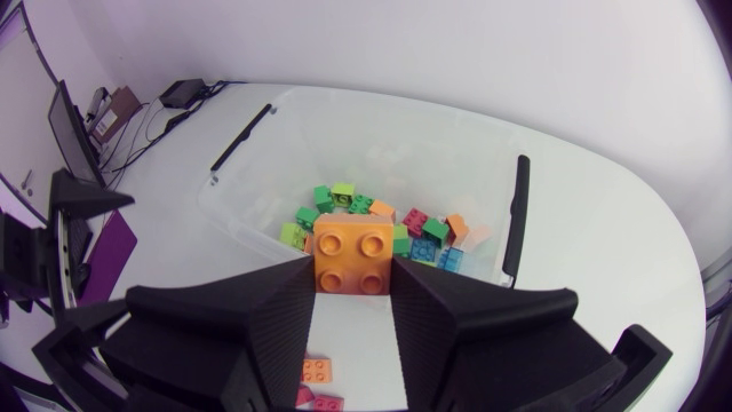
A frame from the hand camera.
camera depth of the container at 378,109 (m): 0.27
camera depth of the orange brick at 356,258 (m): 0.10
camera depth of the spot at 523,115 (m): 0.43
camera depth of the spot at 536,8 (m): 0.26
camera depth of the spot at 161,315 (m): 0.03
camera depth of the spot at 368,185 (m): 0.37
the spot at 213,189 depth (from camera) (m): 0.24
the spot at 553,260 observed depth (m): 0.29
